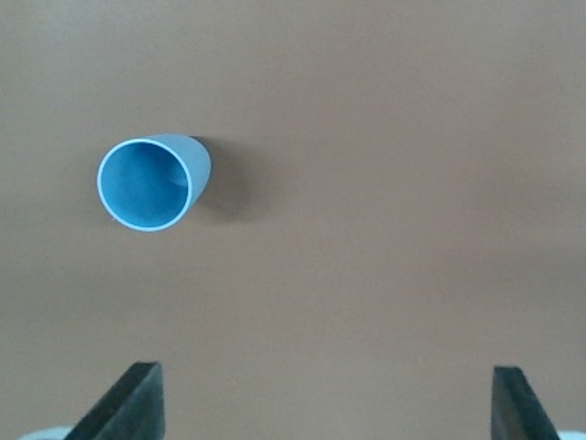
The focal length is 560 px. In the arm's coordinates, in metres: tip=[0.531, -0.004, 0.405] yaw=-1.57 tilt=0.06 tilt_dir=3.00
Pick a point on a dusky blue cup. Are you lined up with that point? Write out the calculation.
Dusky blue cup: at (152, 177)
Where the gripper would land: (358, 165)
Offset right in the picture: about -0.197 m
Offset up in the picture: about -0.005 m
Picture right, in the arm's axes = (cos(yaw), sin(yaw)) = (cos(-1.57), sin(-1.57)) = (0.001, -1.000)
Picture up, in the arm's axes = (-sin(yaw), cos(yaw)) = (1.000, 0.001)
Move = offset right * picture right + offset up * picture up = -0.197 * (0.001, -1.000) + (-0.005) * (1.000, 0.001) = (-0.005, 0.197) m
New position = tip + move = (0.531, -0.004) + (-0.005, 0.197) = (0.526, 0.193) m
Length of the move = sqrt((-0.005)^2 + 0.197^2) = 0.197 m
Lined up (within 0.02 m)? 0.197 >= 0.02, so no
